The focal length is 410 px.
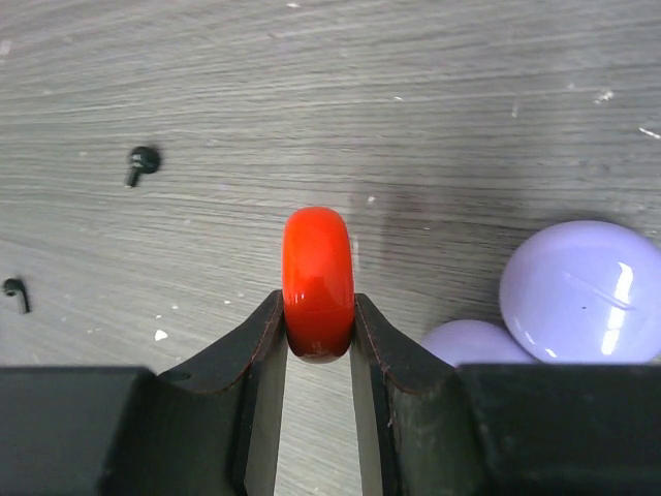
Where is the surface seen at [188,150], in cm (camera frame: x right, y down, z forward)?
(-7.4, -5.5, 21.9)

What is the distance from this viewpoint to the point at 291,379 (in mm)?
210

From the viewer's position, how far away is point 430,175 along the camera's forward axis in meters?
0.157

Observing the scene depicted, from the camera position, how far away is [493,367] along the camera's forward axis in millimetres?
34

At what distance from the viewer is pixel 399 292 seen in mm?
172

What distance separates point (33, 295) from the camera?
1.104ft

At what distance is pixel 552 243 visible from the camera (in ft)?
0.411

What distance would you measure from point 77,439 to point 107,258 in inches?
10.82

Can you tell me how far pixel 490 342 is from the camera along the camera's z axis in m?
0.140

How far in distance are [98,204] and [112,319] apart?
8.1cm

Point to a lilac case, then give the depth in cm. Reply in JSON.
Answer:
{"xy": [580, 291], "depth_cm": 12.0}

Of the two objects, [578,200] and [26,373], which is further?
[578,200]

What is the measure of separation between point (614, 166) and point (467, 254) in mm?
54

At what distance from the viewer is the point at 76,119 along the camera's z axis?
26.4cm

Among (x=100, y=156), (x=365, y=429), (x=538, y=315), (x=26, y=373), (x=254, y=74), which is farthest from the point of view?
(x=100, y=156)

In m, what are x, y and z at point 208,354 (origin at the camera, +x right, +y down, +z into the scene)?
(-0.026, 0.022, 0.089)

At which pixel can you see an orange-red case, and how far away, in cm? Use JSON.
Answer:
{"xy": [318, 258], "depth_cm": 11.2}

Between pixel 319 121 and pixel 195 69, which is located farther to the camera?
pixel 195 69

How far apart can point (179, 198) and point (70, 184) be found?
0.110m
